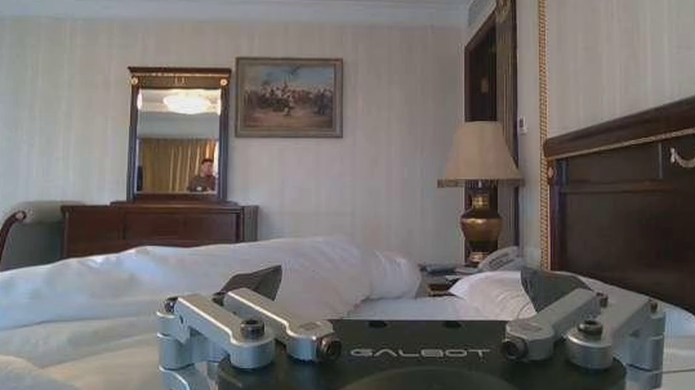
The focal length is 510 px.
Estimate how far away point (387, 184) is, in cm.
357.6
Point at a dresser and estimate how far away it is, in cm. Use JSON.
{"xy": [98, 228], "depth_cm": 303.8}
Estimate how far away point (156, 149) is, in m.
3.488
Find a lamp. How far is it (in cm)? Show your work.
Position in the image: (480, 162)
Opposite edges: (459, 126), (499, 233)
Span in pixels = sqrt((499 - 459)^2 + (233 - 126)^2) = 114 px
Physical span: about 54.5 cm
Depth = focal length * physical span / span in pixels = 510 * 54.5 / 114 = 243.8 cm
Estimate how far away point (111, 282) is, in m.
0.804
